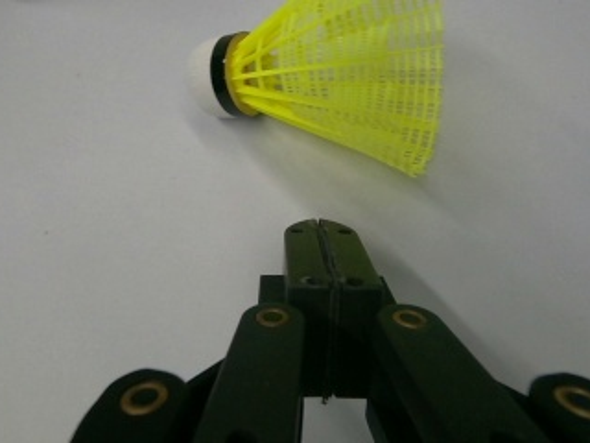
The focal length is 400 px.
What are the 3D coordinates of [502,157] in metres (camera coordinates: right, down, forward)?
(0.063, -0.019, 0.125)

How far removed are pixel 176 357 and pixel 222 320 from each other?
0.056ft

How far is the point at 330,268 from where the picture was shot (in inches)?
3.20

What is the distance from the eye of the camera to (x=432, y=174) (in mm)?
126

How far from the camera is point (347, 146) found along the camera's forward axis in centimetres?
13.5

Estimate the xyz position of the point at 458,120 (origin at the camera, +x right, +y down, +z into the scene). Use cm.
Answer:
(5.3, -3.3, 13.2)

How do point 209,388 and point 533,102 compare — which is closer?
point 209,388

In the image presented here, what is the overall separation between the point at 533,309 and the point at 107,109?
0.535 feet

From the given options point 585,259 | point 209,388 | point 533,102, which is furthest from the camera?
point 533,102

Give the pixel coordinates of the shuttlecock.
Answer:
(338, 71)

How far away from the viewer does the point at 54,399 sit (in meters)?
0.117

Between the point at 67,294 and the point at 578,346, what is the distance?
0.149 m

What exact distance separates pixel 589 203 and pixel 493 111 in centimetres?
3.9

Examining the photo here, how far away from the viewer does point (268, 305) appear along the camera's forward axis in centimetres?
7.3

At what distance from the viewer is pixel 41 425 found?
115 mm

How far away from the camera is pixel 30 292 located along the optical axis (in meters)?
0.132

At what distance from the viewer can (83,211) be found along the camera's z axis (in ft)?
0.465

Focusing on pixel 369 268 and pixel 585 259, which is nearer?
pixel 369 268
